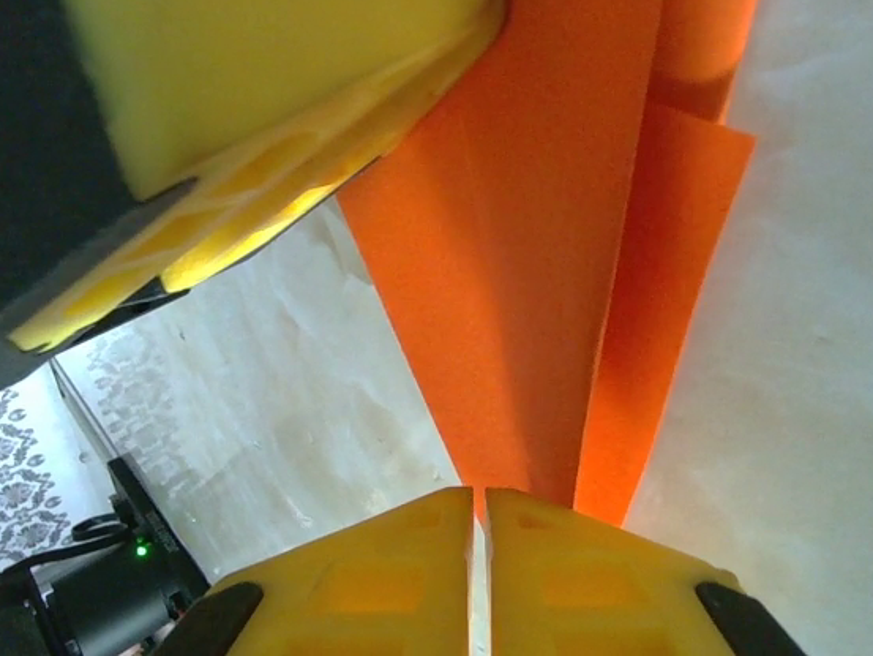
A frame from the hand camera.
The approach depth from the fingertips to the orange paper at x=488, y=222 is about 0.013 m.
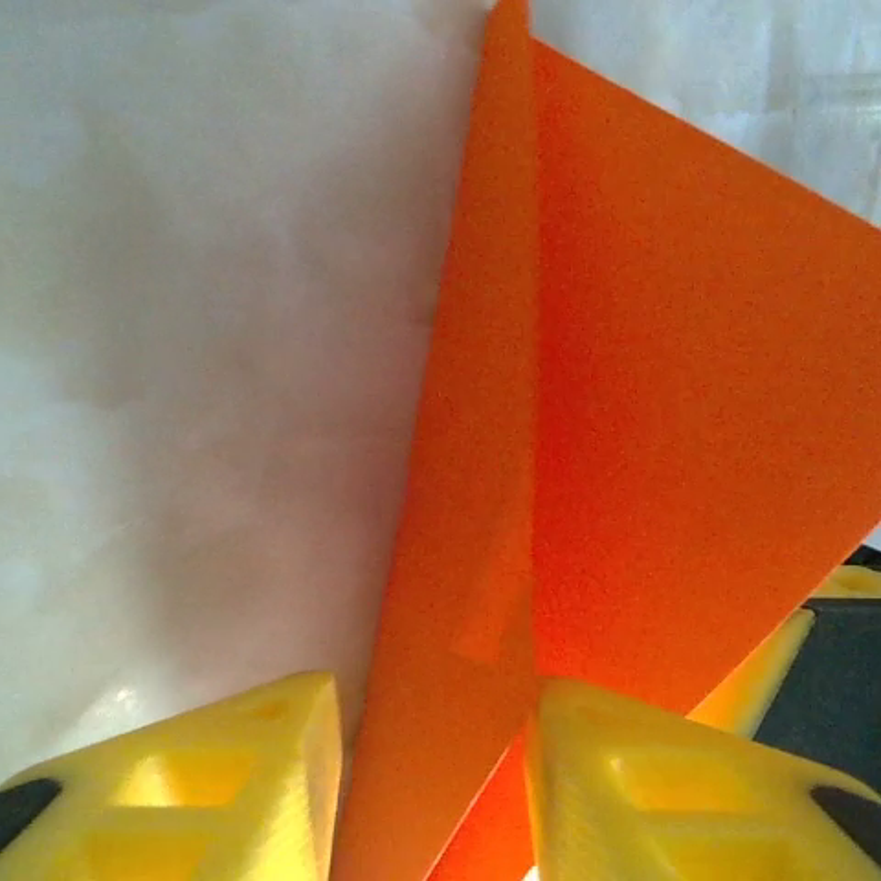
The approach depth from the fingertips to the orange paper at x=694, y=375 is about 0.019 m.
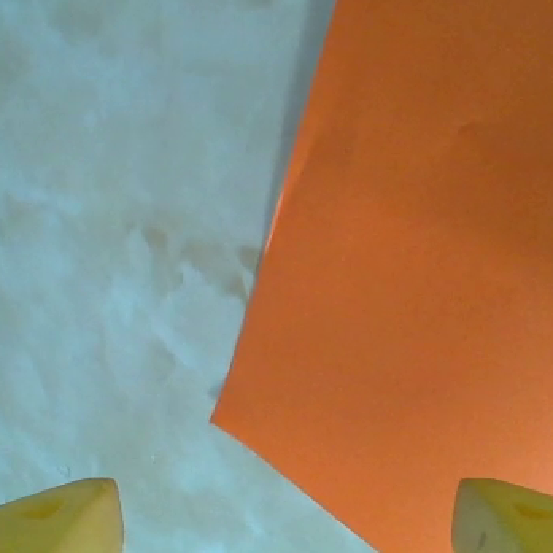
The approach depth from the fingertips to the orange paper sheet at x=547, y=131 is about 0.064 m.
